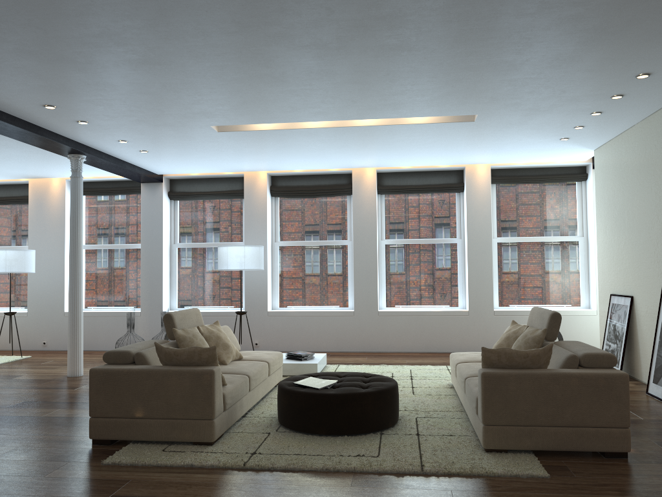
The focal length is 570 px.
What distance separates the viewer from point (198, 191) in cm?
1007

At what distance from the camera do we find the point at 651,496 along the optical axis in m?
3.30

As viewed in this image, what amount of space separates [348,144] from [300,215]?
8.58 ft

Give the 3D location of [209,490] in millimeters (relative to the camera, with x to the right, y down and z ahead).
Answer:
(-736, 1457, 3460)

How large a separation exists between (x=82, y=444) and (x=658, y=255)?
232 inches

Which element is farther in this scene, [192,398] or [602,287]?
[602,287]

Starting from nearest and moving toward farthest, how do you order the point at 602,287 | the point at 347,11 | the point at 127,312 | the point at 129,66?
1. the point at 347,11
2. the point at 129,66
3. the point at 602,287
4. the point at 127,312

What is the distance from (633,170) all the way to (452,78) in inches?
122

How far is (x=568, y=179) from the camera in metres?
9.33

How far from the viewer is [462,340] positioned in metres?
9.19

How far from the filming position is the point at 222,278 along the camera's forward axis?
10.0 meters

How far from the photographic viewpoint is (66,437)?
15.2 feet

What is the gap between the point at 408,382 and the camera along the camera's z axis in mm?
6706

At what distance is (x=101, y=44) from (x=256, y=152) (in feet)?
12.6

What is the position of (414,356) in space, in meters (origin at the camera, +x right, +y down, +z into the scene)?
(1.28, 1.67, 8.82)

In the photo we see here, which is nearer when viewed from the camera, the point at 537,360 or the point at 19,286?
the point at 537,360

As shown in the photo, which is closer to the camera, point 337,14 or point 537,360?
point 337,14

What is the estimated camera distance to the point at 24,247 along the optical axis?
413 inches

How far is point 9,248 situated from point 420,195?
7525 mm

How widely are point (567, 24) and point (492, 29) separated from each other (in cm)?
51

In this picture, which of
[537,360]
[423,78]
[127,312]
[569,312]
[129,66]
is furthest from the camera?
[127,312]

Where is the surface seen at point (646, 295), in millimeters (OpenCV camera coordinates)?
(3566, 529, 6474)

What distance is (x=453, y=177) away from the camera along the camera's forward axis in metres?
9.60
